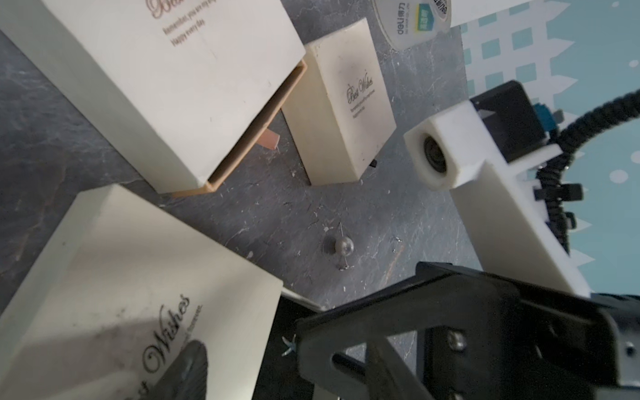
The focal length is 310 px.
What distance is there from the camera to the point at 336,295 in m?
0.229

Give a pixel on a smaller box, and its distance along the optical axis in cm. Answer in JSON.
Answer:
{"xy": [348, 102], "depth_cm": 18.7}

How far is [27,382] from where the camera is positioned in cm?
6.4

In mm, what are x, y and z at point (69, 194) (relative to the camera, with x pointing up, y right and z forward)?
(2, -89, 98)

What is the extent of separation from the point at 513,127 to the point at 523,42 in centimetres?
60.0

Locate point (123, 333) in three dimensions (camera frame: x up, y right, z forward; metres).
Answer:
(-0.034, -0.054, 0.080)

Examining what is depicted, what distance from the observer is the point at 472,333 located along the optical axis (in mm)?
132

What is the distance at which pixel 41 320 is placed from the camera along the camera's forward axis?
0.065 m

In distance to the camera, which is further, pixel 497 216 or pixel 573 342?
pixel 497 216

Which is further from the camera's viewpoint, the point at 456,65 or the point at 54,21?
the point at 456,65

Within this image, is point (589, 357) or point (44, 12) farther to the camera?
point (589, 357)

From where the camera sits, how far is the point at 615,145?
568 millimetres

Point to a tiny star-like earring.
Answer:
(290, 345)

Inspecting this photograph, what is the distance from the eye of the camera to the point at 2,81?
0.276 ft

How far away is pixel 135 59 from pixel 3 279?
7.5 centimetres

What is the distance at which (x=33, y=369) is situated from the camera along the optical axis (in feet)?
0.211

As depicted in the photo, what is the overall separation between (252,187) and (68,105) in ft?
0.295

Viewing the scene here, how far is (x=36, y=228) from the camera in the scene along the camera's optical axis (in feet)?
0.298

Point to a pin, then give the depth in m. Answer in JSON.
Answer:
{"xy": [341, 246], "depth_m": 0.225}

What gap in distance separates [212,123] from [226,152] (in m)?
0.011
